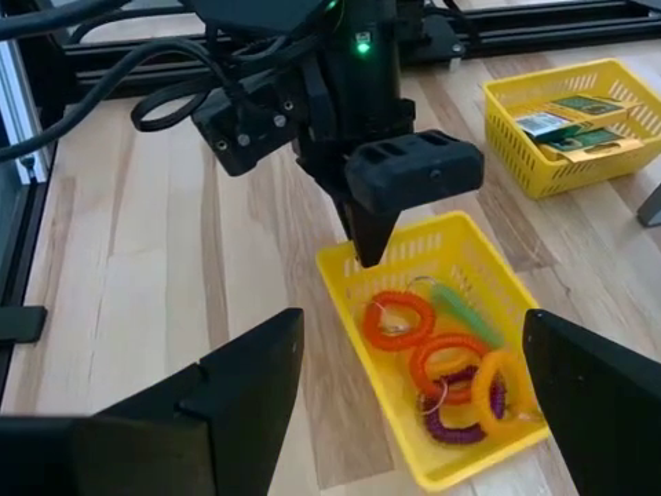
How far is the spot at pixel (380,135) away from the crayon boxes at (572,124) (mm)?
about 224 mm
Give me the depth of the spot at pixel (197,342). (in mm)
about 320 mm
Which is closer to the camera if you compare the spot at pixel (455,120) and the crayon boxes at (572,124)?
the crayon boxes at (572,124)
